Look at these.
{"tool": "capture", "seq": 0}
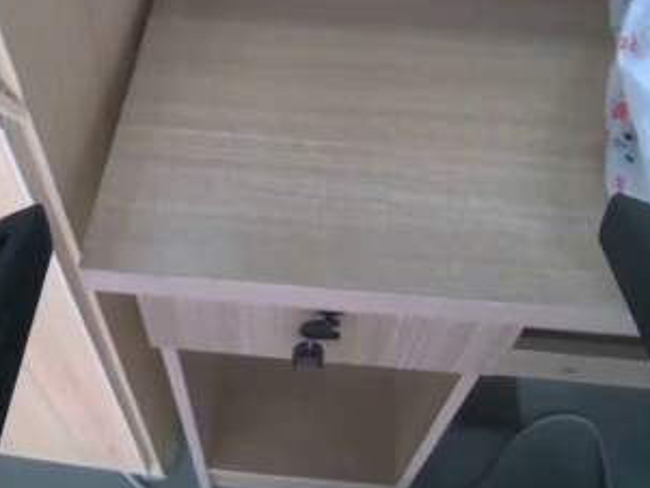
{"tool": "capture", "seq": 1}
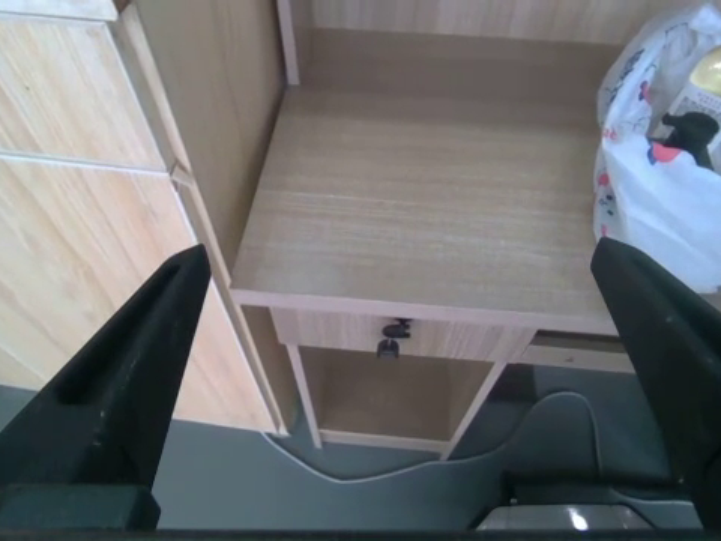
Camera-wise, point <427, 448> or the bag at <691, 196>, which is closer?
The bag at <691, 196>.
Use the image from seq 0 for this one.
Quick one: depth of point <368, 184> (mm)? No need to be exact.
534 mm.
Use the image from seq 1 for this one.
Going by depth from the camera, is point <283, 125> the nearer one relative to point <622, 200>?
No.
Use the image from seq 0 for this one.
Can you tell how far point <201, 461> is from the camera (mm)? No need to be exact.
939 mm.
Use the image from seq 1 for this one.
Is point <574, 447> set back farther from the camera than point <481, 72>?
Yes.
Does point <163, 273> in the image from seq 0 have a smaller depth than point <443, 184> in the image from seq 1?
Yes.
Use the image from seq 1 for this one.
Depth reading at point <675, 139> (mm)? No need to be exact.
446 mm.
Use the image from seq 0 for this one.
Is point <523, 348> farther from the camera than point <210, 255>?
Yes.
